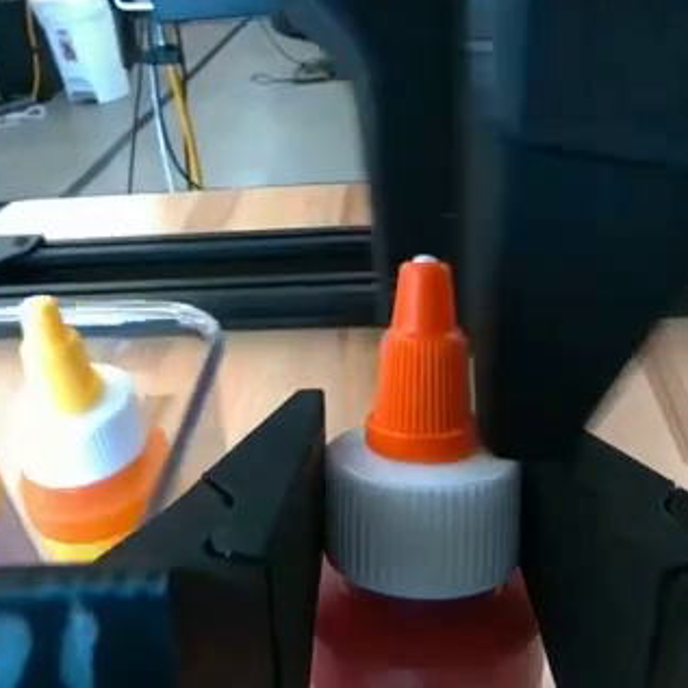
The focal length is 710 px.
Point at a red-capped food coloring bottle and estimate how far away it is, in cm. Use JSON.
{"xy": [424, 615], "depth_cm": 8.4}
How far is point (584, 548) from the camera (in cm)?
7.7
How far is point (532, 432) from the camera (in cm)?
8.1
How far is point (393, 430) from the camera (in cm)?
8.4
